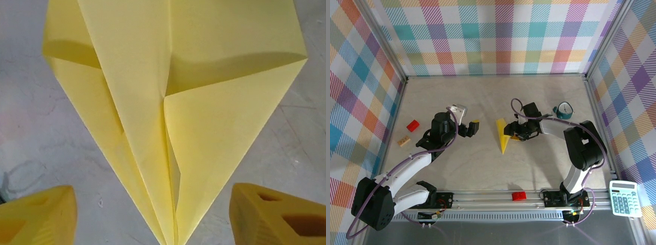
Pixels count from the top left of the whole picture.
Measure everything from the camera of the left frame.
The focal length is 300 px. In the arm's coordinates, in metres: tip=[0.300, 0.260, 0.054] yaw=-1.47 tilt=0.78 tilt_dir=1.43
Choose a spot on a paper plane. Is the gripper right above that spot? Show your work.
Paper plane: at (169, 44)
Going straight down, the gripper lands at: (202, 166)
Error right in the image ≈ -0.017 m
Error up in the image ≈ 0.045 m
Image right, in the arm's axes = (cos(yaw), sin(yaw)) = (cos(-1.47), sin(-1.47)) = (0.101, -0.995)
Image up, in the arm's axes = (-sin(yaw), cos(yaw)) = (0.995, 0.101)
Move = error right × image right + error up × image up = -0.017 × (0.101, -0.995) + 0.045 × (0.995, 0.101) = (0.043, 0.021) m
Target = tip + move = (0.300, 0.260) + (0.043, 0.021) = (0.343, 0.281) m
Length of the move = √(0.043² + 0.021²) = 0.048 m
Lined up (within 0.02 m)? 0.048 ≥ 0.02, so no
